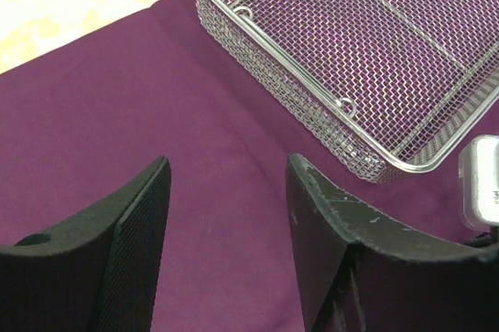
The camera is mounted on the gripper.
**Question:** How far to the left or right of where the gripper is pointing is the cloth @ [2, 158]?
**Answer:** It's 18.5 cm to the left.

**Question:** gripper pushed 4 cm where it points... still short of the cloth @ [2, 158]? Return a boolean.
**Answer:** true

